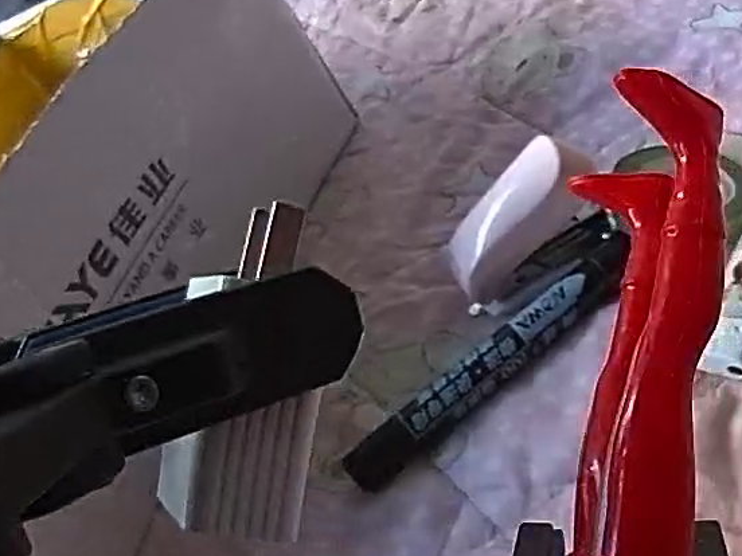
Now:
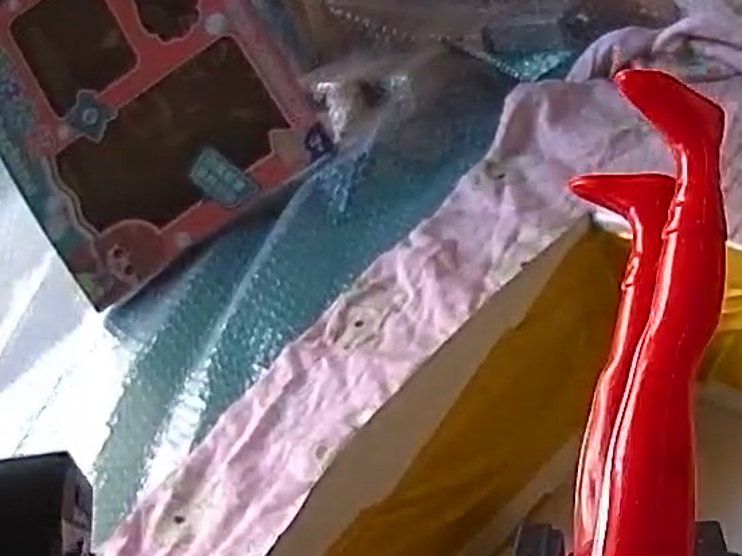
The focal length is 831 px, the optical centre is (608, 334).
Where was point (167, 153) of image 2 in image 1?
out of view
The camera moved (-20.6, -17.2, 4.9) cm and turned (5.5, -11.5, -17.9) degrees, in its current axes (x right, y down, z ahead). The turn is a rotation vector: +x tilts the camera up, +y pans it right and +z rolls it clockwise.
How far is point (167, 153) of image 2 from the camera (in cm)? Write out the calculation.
Match in image 1: out of view, so can't triangulate
Depth: about 69.5 cm
